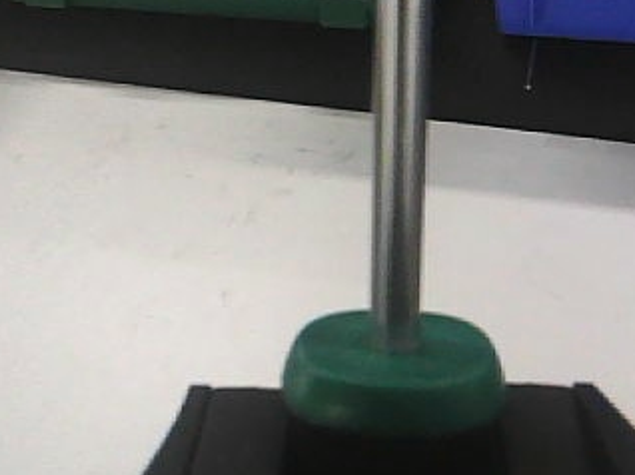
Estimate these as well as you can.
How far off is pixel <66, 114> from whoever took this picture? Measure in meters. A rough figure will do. 0.79 m
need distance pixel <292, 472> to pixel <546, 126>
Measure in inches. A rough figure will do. 24 in
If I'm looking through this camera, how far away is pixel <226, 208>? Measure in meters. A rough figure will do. 0.70 m
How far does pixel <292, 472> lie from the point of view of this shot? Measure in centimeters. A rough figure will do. 10 cm
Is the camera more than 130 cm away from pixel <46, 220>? no
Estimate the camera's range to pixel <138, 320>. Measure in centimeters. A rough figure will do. 65 cm
